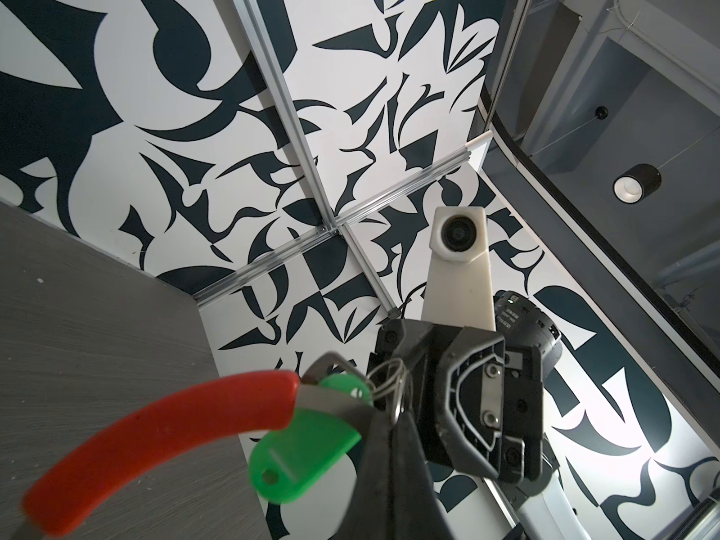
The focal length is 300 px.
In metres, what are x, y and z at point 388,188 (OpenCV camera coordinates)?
(0.096, -0.247, 0.959)

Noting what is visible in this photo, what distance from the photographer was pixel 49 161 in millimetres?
481

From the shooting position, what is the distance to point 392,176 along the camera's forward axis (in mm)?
922

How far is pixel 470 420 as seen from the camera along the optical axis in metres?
0.142

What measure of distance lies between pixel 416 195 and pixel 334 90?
1.522 ft

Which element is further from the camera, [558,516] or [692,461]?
[692,461]

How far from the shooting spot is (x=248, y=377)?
0.118 metres

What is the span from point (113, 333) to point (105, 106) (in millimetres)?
319

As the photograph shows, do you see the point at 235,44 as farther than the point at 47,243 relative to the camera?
No

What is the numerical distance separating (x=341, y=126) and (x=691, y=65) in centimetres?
207.4

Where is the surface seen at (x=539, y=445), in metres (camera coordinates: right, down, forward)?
(0.098, 0.089, 0.157)

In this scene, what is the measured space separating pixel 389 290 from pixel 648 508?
748mm

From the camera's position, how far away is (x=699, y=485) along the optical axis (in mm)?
625

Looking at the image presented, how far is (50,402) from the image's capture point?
1.267 ft

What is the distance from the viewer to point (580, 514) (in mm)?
640

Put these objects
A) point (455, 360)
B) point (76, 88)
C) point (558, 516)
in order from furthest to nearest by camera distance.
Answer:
point (76, 88) > point (558, 516) > point (455, 360)

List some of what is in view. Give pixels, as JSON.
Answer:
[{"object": "small silver rings", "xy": [390, 376]}]

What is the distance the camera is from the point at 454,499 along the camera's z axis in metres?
0.680
